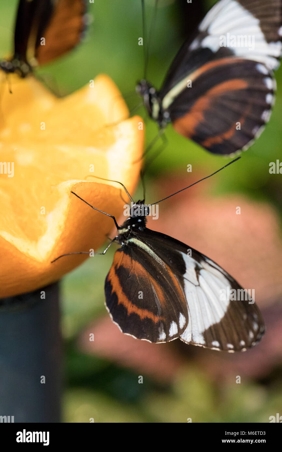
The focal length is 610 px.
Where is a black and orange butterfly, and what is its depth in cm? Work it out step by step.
Pixel: (174, 289)
Opposite edges: (72, 192), (253, 345)
Size in pixels = sqrt((253 - 72)**2 + (345 - 192)**2) = 237 px
Real size ~ 4.0 cm
Distance from the camera = focal length * real size / size in pixels = 610 * 4.0 / 237 = 10.3 cm
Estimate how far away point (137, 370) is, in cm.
14.6
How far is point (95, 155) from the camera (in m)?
0.103
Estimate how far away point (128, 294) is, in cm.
10.3
